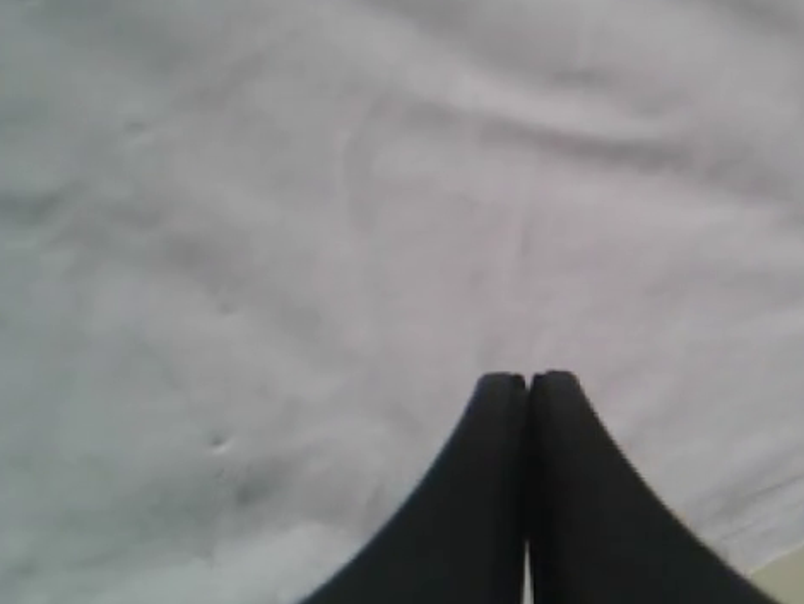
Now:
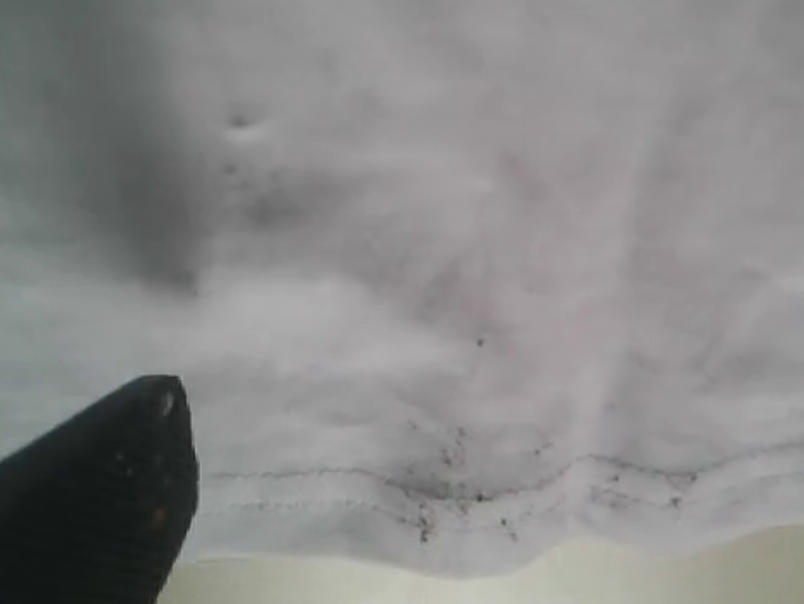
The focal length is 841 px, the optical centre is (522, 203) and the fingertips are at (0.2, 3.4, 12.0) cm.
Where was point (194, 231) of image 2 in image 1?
[204, 522]
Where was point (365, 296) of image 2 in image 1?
[326, 529]
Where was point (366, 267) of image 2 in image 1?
[322, 508]
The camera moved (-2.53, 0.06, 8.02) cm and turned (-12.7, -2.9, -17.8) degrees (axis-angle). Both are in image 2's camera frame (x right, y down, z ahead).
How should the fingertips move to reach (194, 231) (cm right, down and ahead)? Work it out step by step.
In image 1: (204, 522)
Lens distortion: small, but the shift is too small to rely on once the turn is undone
Depth ≈ 13.0 cm
Right of the camera = (x - centre x) · depth / focal length = (194 - 522) · 13.0 / 841 = -5.1 cm
Down from the camera = (y - centre y) · depth / focal length = (231 - 203) · 13.0 / 841 = 0.4 cm
From the fingertips = (right, down, depth) - fingertips = (-5.1, 0.4, 13.0) - (0.2, 3.4, 12.0) = (-5.3, -3.0, 1.0) cm
Between the fingers? no
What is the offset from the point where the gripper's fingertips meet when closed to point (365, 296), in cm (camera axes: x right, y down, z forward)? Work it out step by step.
In image 1: (326, 529)
Lens distortion: too large to triangulate
Depth ≈ 14.0 cm
Right of the camera = (x - centre x) · depth / focal length = (365 - 522) · 14.0 / 841 = -2.6 cm
Down from the camera = (y - centre y) · depth / focal length = (296 - 203) · 14.0 / 841 = 1.5 cm
From the fingertips = (right, down, depth) - fingertips = (-2.6, 1.5, 14.0) - (0.2, 3.4, 12.0) = (-2.8, -1.9, 2.0) cm
Between the fingers? no
